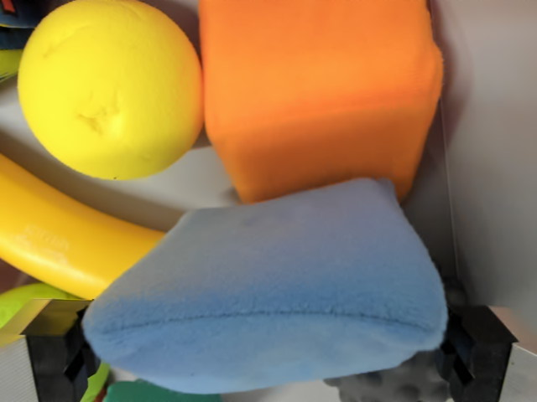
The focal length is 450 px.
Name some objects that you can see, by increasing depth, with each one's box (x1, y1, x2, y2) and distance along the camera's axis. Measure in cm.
- yellow foam ball: [18, 0, 203, 179], 12.9 cm
- orange plush cube: [200, 0, 442, 202], 13.4 cm
- gray bumpy object: [325, 352, 449, 402], 14.5 cm
- yellow plastic banana: [0, 155, 164, 299], 16.7 cm
- lime green object: [81, 363, 110, 402], 18.0 cm

